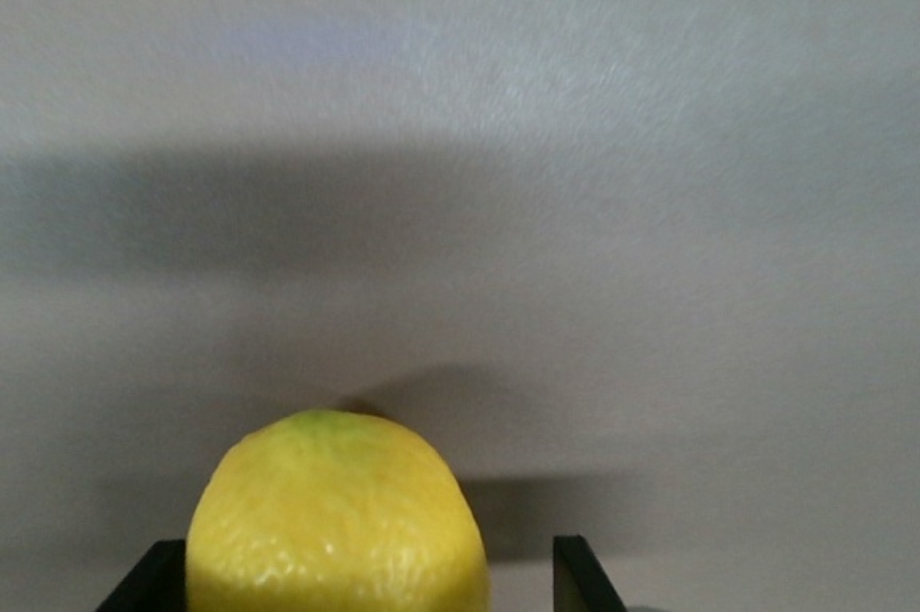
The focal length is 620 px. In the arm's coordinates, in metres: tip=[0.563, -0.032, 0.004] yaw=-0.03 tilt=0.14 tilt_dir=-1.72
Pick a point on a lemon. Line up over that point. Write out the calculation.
Lemon: pixel (336, 568)
Spot straight below the gripper: (373, 540)
Error right in the image: about -0.003 m
Error up in the image: about 0.027 m (measured in the arm's xy plane; from this camera angle, the point appears below the landing spot)
Image right, in the arm's axes = (cos(yaw), sin(yaw)) = (cos(-0.03), sin(-0.03)) = (1.000, -0.030)
Image up, in the arm's axes = (-sin(yaw), cos(yaw)) = (0.030, 1.000)
Move = error right * image right + error up * image up = -0.003 * (1.000, -0.030) + 0.027 * (0.030, 1.000) = (-0.002, 0.027) m
Target = tip + move = (0.563, -0.032) + (-0.002, 0.027) = (0.561, -0.005) m
Length of the move = sqrt((-0.002)^2 + 0.027^2) = 0.027 m
Lined up before moving (within 0.02 m)? 0.027 >= 0.02, so no
